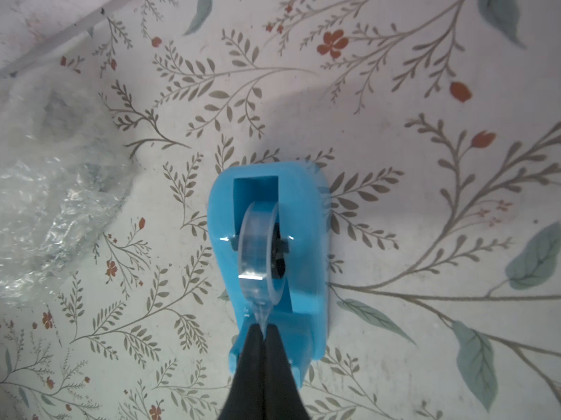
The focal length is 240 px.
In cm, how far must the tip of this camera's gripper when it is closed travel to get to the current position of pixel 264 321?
0.7

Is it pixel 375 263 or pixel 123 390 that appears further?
pixel 123 390

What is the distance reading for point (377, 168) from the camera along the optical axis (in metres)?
0.13

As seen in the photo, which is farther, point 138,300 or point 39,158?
point 138,300

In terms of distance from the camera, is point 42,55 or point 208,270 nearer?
point 208,270

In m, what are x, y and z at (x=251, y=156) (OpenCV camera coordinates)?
(-0.019, -0.031, 0.147)

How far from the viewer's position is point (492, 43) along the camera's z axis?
0.11 m

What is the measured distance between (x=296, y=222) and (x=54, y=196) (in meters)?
0.14

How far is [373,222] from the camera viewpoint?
0.13 meters

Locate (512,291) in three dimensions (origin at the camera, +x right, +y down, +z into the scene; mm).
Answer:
(106, 35, 116)

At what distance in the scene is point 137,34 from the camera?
165 millimetres

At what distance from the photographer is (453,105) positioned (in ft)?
0.38

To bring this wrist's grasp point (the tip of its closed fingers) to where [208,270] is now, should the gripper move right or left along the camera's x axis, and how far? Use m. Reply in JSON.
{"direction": "left", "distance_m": 0.044}

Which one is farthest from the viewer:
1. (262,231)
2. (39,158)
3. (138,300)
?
(138,300)

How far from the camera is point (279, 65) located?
13.8 cm

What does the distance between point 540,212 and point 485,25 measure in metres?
0.08

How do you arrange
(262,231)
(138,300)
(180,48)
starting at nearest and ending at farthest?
(262,231) < (180,48) < (138,300)

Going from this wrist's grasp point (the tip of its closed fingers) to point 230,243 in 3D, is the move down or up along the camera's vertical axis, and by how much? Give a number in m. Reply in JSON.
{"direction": "up", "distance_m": 0.034}

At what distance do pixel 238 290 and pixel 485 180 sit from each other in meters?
0.13

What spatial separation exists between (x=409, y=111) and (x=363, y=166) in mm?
32

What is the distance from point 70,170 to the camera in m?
0.13

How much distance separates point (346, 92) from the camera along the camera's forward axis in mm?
129

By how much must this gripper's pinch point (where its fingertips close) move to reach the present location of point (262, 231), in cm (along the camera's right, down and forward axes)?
(-0.1, -4.1, 0.1)

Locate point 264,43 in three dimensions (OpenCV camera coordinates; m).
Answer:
(-0.010, -0.094, 0.140)

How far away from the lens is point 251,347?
80 mm

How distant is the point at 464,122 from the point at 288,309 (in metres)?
0.12

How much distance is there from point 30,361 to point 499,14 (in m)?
0.44
